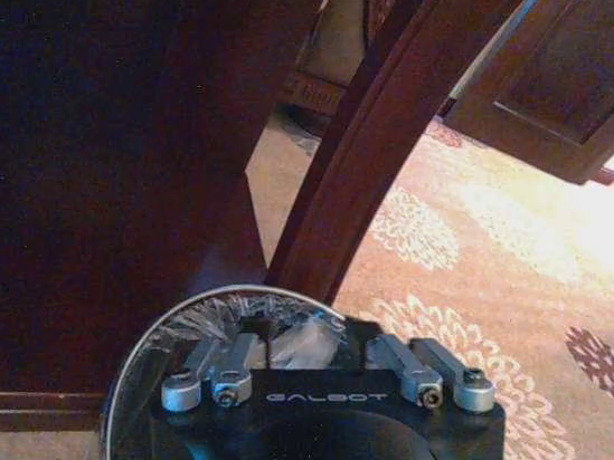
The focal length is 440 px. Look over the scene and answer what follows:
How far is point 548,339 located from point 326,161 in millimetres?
902

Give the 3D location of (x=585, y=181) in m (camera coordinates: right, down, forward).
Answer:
(1.372, -0.240, 2.186)

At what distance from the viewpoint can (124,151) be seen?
690 millimetres

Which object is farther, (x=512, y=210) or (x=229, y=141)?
(x=512, y=210)

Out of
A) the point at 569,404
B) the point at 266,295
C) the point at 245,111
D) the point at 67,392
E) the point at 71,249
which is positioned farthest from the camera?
the point at 569,404

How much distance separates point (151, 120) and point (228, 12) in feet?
0.661

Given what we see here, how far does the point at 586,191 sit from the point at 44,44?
241.5cm

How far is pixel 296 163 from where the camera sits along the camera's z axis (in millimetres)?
1024

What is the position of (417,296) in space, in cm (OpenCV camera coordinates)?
(22.9, 13.8, 91.2)

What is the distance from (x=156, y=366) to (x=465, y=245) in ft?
3.401

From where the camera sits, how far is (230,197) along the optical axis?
0.754 metres

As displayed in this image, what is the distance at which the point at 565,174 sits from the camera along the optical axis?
2.123m

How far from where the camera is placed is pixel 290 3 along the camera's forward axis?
62.3 centimetres

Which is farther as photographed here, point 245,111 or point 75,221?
point 245,111

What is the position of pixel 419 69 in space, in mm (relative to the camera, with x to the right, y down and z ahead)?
(87, -124, 338)

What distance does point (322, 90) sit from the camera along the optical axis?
110.6 centimetres

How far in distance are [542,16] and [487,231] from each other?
2.966 feet

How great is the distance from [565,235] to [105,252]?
1.608m

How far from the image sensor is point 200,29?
24.29 inches

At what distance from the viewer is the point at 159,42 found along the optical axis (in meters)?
0.613

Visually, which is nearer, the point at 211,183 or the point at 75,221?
the point at 75,221

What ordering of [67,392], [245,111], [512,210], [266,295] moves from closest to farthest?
[266,295] < [67,392] < [245,111] < [512,210]

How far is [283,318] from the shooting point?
355 mm
